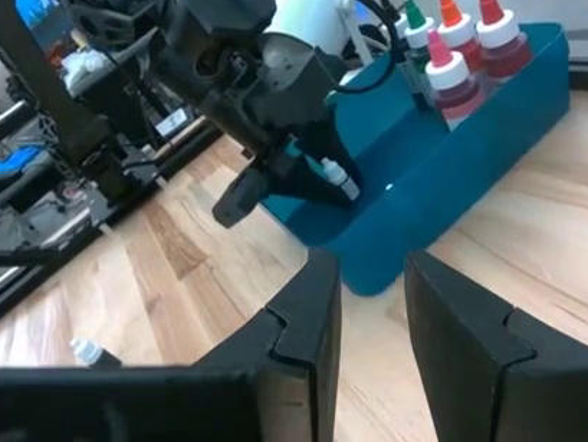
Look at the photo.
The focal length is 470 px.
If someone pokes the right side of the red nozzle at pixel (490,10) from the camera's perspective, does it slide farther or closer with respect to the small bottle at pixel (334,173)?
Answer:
closer
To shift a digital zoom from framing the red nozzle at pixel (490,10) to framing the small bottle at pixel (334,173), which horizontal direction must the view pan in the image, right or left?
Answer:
left
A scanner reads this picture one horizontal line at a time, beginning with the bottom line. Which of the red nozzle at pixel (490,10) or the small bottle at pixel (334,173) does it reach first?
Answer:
the small bottle
